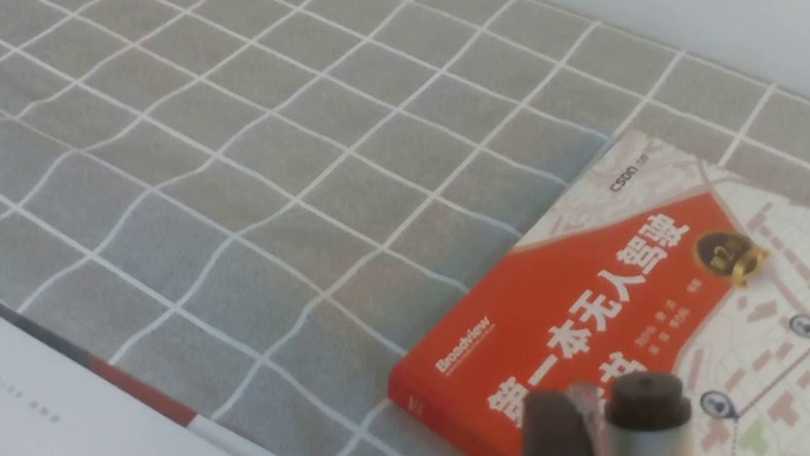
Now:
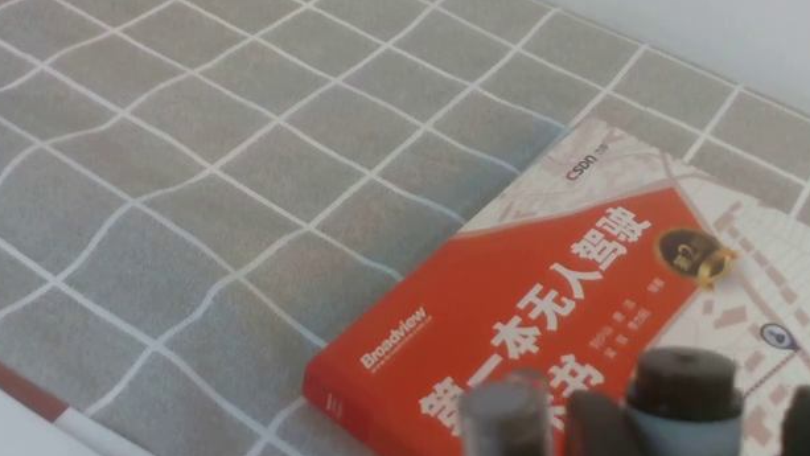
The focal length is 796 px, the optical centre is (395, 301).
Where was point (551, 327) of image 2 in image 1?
[600, 328]
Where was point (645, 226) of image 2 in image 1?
[684, 231]
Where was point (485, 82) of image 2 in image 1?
[533, 100]
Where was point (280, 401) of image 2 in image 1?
[369, 402]
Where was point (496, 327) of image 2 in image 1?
[551, 330]
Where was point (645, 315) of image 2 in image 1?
[685, 313]
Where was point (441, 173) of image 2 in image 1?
[497, 190]
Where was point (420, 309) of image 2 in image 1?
[485, 318]
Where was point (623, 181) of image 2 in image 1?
[662, 190]
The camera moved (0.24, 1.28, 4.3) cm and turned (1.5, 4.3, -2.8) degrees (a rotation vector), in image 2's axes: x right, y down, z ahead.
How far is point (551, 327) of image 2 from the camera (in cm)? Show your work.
Match in image 1: (600, 328)
Lens distortion: small
Corrected for the turn = (600, 328) rotated by (-1.5, -4.3, 2.8) degrees = (536, 357)
Parallax in y = 357 - 327 = 30 px
Pixels from centre = 357 - 301 = 56 px
Depth = (focal length × move down - pixels from centre × move ahead) / parallax = (796 × 1.28 - 56 × 4.3) / 30 = (1018.88 - 240.8) / 30 = 778.08 / 30 = 25.9 cm
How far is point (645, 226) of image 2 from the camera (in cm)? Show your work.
Match in image 1: (684, 231)
Lens distortion: small
Corrected for the turn = (684, 231) rotated by (-1.5, -4.3, 2.8) degrees = (620, 266)
Parallax in y = 266 - 226 = 40 px
Pixels from centre = 266 - 301 = -35 px
Depth = (focal length × move down - pixels from centre × move ahead) / parallax = (796 × 1.28 - (-35) × 4.3) / 40 = (1018.88 - (-150.5)) / 40 = 1169.38 / 40 = 29.2 cm
